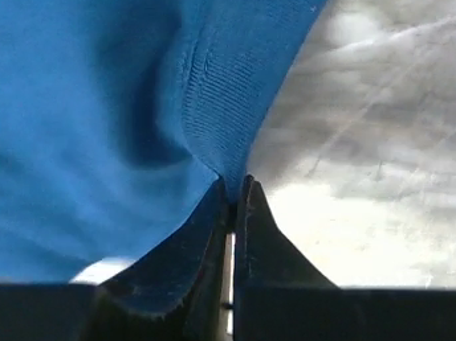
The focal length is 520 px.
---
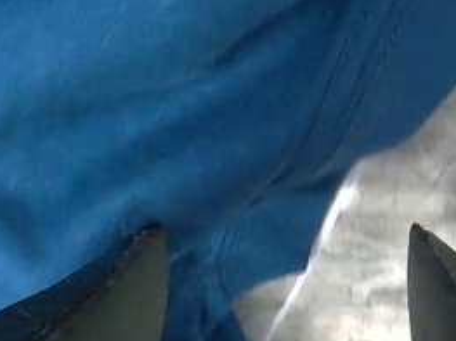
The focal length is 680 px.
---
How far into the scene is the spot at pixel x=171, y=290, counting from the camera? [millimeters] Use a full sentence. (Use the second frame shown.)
The spot at pixel x=171, y=290 lies at roughly 167 millimeters from the camera.
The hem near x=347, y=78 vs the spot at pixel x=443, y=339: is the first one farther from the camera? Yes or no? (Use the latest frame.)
yes
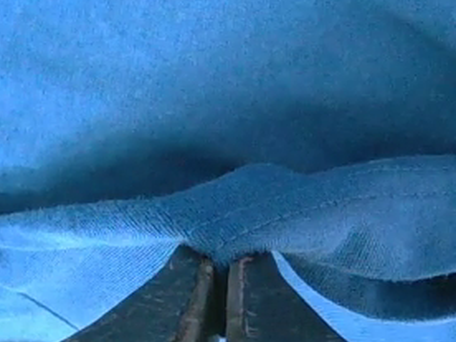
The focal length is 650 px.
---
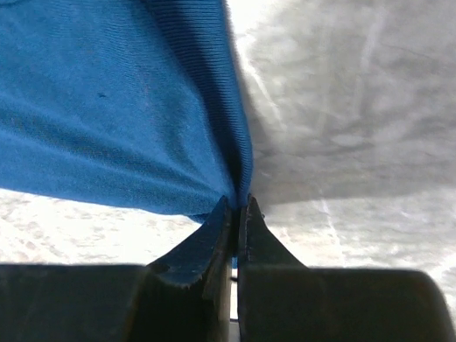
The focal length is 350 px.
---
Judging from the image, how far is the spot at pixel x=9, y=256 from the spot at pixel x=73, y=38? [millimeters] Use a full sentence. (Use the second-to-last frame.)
As the crow flies, the spot at pixel x=9, y=256 to the spot at pixel x=73, y=38 is 87 millimeters.
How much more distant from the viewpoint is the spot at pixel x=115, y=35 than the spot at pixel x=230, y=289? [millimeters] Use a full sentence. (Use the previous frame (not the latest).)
The distance from the camera to the spot at pixel x=115, y=35 exceeds that to the spot at pixel x=230, y=289 by 71 millimeters.
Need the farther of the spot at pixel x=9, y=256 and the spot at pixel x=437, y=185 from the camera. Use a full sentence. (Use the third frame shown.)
Checking the spot at pixel x=9, y=256 against the spot at pixel x=437, y=185, the farther from the camera turns out to be the spot at pixel x=9, y=256.
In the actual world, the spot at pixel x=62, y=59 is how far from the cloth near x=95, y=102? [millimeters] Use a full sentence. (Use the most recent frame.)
The Euclidean distance from the spot at pixel x=62, y=59 to the cloth near x=95, y=102 measures 18 millimeters.
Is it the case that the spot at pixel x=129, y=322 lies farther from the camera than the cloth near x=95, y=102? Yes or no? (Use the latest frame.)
no
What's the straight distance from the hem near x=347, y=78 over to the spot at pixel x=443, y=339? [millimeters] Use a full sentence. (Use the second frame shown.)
The actual distance between the hem near x=347, y=78 and the spot at pixel x=443, y=339 is close to 59 millimeters.
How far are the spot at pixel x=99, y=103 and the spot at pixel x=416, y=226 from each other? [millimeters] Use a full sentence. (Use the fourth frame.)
A string stretched from the spot at pixel x=99, y=103 to the spot at pixel x=416, y=226 would measure 134 millimeters.
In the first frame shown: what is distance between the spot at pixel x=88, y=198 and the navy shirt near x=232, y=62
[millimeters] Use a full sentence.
distance from the spot at pixel x=88, y=198 to the navy shirt near x=232, y=62 is roughly 113 millimeters
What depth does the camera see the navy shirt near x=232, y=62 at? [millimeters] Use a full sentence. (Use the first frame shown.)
From the lens, the navy shirt near x=232, y=62 is about 129 millimeters away.
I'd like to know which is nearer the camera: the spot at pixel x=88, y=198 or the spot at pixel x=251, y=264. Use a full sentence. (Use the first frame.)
The nearer to the camera, of the spot at pixel x=88, y=198 and the spot at pixel x=251, y=264, is the spot at pixel x=251, y=264.
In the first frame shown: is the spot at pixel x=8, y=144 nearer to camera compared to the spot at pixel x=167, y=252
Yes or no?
no
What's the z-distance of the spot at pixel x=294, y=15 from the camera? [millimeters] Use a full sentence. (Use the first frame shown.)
The spot at pixel x=294, y=15 appears at a camera distance of 113 millimeters.
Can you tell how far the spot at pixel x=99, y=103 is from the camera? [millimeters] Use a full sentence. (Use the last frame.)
In camera coordinates, the spot at pixel x=99, y=103 has a depth of 124 millimeters.
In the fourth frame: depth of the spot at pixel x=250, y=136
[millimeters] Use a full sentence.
The estimated depth of the spot at pixel x=250, y=136 from the camera is 122 millimeters.
